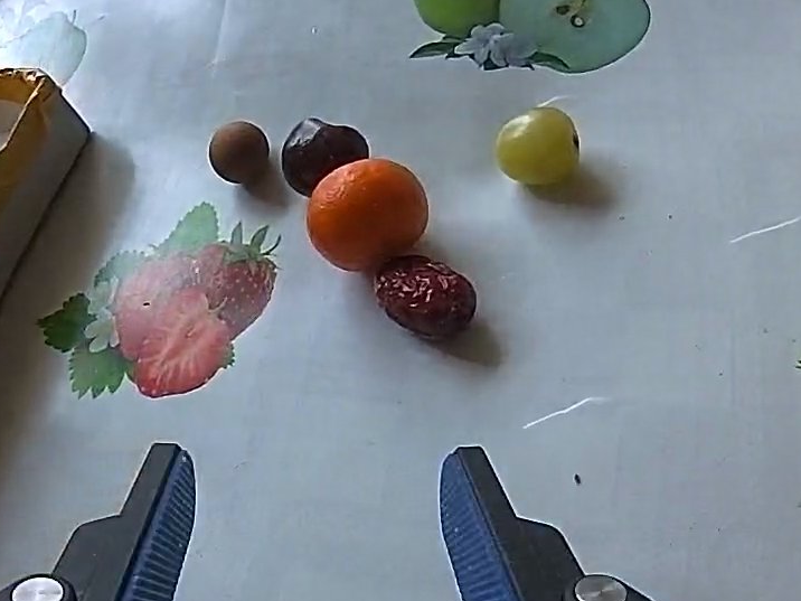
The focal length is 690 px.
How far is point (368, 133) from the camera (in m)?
0.238
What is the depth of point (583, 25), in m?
0.229
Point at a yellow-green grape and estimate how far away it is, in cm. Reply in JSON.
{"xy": [539, 143], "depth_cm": 19.5}
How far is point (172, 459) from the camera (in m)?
0.112
